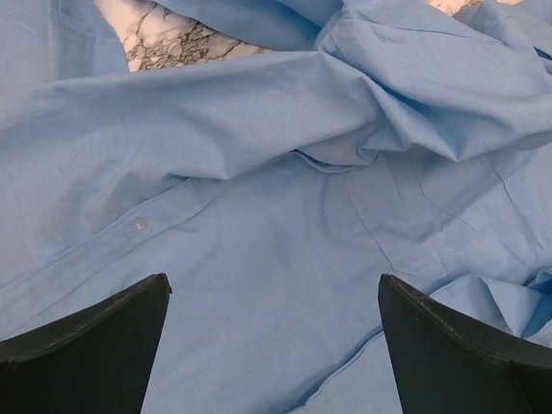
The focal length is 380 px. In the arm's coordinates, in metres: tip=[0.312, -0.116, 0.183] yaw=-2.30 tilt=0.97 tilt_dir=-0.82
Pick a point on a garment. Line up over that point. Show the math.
Garment: pixel (276, 180)
Where the gripper would land: (255, 276)
Error right in the image ≈ 0.017 m
Error up in the image ≈ 0.078 m
Image right, in the arm's axes = (cos(yaw), sin(yaw)) = (cos(-2.30), sin(-2.30)) = (-0.666, -0.746)
Image up, in the arm's axes = (-sin(yaw), cos(yaw)) = (0.746, -0.666)
Move = error right × image right + error up × image up = 0.017 × (-0.666, -0.746) + 0.078 × (0.746, -0.666) = (0.047, -0.065) m
Goal = tip + move = (0.312, -0.116) + (0.047, -0.065) = (0.359, -0.181) m
Length of the move = √(0.047² + (-0.065)²) = 0.080 m
Lined up to begin with (within 0.02 m)? 0.080 ≥ 0.02, so no
